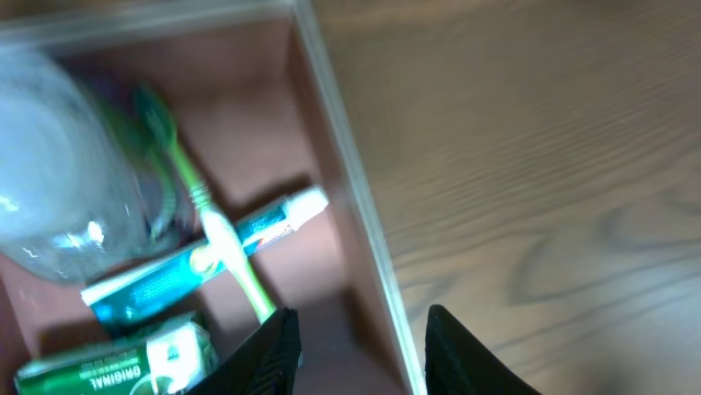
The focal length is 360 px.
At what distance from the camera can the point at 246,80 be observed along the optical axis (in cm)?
22.6

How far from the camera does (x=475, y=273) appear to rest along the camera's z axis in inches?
10.41

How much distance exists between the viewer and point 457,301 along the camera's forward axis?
0.261 m

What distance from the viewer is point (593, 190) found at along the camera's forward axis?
11.42 inches

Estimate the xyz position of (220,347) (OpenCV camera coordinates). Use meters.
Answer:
(-0.083, 0.092, 0.221)

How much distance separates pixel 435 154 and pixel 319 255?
0.361ft

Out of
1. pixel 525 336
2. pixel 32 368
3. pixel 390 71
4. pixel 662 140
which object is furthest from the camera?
pixel 662 140

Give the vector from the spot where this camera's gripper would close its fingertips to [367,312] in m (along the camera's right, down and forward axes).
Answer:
(0.010, 0.037, 0.128)

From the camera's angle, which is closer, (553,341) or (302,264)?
(302,264)

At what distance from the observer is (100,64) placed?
0.518ft

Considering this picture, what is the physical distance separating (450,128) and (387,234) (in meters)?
0.091

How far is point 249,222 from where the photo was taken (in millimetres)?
208

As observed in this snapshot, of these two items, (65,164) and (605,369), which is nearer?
(65,164)

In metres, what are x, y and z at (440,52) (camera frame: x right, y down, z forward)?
(0.064, -0.108, 0.261)

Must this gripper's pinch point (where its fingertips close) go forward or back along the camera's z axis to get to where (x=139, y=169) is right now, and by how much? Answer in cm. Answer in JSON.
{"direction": "forward", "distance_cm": 4.2}

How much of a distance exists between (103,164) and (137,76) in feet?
0.300

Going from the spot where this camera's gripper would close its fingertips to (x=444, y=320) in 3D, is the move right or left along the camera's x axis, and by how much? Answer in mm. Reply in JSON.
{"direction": "right", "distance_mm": 22}

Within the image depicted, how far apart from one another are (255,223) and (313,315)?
0.075m

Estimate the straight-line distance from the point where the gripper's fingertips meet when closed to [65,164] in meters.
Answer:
0.091

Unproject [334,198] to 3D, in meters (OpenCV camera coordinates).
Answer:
(-0.012, 0.000, 0.224)

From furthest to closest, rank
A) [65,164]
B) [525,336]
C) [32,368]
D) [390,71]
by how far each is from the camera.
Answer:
[525,336]
[390,71]
[32,368]
[65,164]

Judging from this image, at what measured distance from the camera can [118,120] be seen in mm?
147

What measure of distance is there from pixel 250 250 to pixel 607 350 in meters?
0.299

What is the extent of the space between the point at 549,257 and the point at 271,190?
0.721 feet

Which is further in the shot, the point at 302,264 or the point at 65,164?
the point at 302,264

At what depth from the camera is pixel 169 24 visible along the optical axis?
5.74 inches

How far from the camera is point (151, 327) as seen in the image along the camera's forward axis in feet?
0.663
